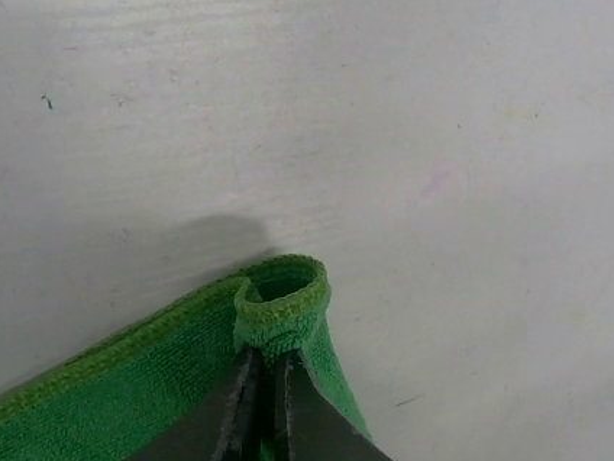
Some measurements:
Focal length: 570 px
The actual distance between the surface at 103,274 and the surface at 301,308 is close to 0.053 metres.
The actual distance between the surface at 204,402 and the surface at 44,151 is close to 0.075 metres.
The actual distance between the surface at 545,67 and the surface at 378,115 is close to 0.070 metres.
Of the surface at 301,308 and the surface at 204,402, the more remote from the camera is the surface at 301,308.
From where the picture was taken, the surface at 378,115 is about 0.174 metres away.
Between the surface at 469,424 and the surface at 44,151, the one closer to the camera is the surface at 44,151.
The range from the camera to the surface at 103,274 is 0.148 metres.
